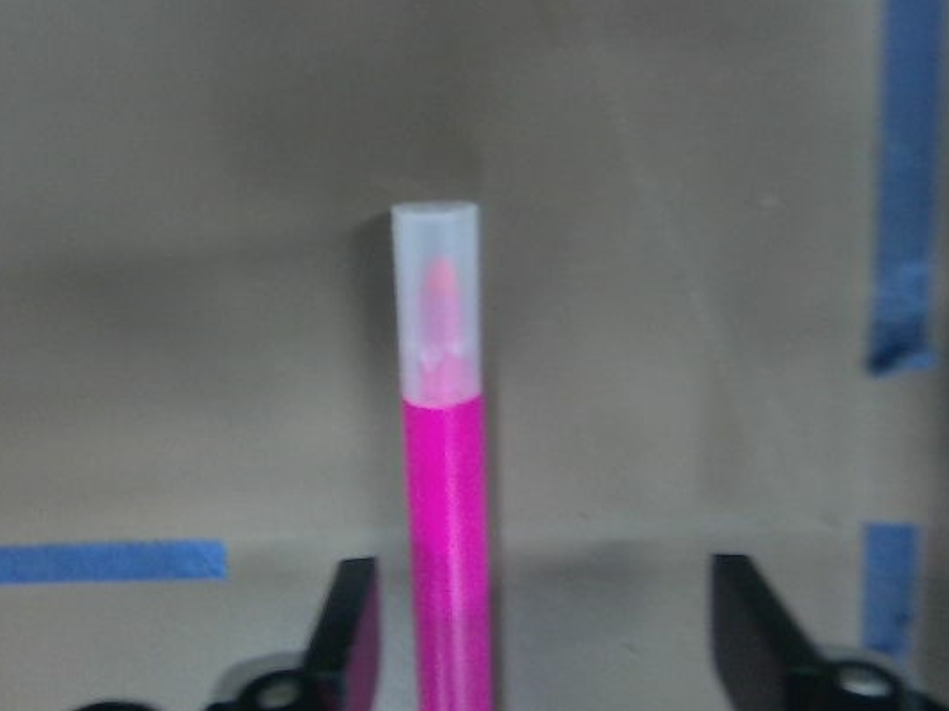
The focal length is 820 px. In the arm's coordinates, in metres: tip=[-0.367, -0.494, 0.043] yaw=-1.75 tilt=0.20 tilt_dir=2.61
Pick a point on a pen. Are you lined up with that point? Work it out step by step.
Pen: pixel (449, 546)
Spot straight below the gripper: (541, 492)
Gap right in the picture ≈ -0.020 m
Gap up in the picture ≈ -0.006 m
Picture right, in the arm's axes = (cos(yaw), sin(yaw)) = (cos(-1.75), sin(-1.75)) = (-0.178, -0.984)
Picture up, in the arm's axes = (-sin(yaw), cos(yaw)) = (0.984, -0.178)
Move = gap right × picture right + gap up × picture up = -0.020 × (-0.178, -0.984) + (-0.006) × (0.984, -0.178) = (-0.002, 0.021) m
Goal = tip + move = (-0.367, -0.494) + (-0.002, 0.021) = (-0.369, -0.473) m
Distance to move = √((-0.002)² + 0.021²) = 0.021 m
Lined up (within 0.02 m)? 0.021 ≥ 0.02, so no
